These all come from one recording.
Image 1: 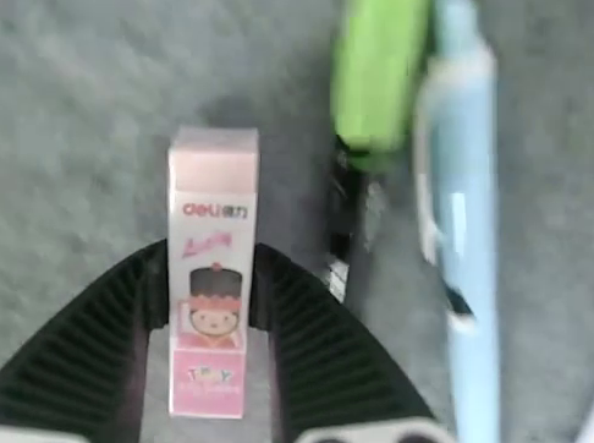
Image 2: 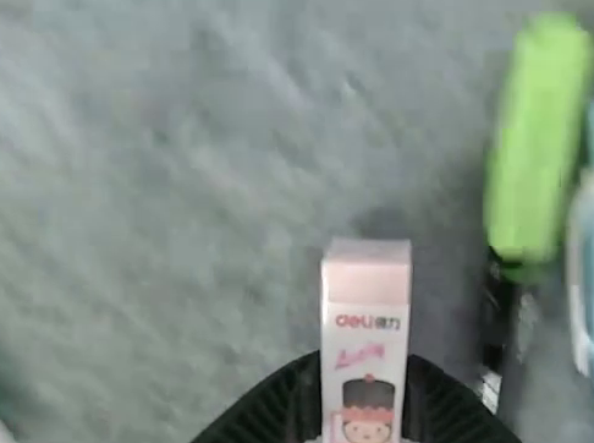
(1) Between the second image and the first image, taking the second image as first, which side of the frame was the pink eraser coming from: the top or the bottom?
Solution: the bottom
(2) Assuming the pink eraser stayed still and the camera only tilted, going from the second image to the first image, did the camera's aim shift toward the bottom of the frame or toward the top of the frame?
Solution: toward the bottom of the frame
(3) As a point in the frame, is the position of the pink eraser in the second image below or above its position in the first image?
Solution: below
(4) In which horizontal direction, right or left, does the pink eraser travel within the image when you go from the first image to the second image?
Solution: right
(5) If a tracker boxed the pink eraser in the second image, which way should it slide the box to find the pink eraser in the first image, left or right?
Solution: left
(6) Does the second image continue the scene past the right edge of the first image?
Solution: no
